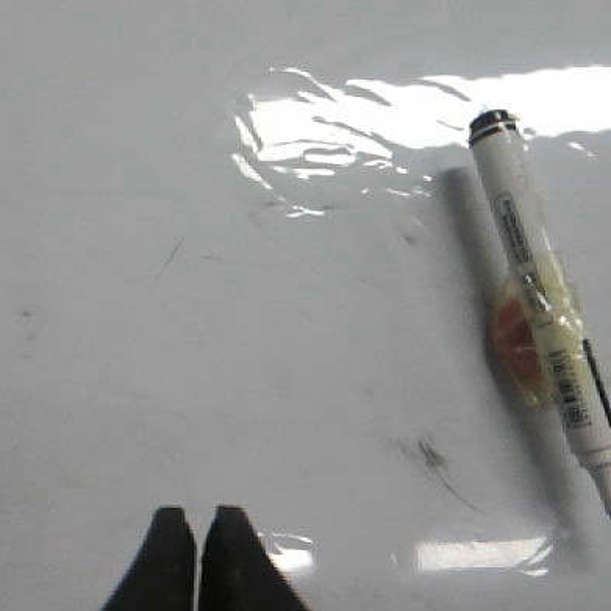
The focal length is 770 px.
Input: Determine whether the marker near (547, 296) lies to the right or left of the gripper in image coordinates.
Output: Right.
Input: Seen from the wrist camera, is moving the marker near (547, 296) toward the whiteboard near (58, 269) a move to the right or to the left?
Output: Left.
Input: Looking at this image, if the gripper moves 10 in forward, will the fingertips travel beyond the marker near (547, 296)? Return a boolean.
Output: True
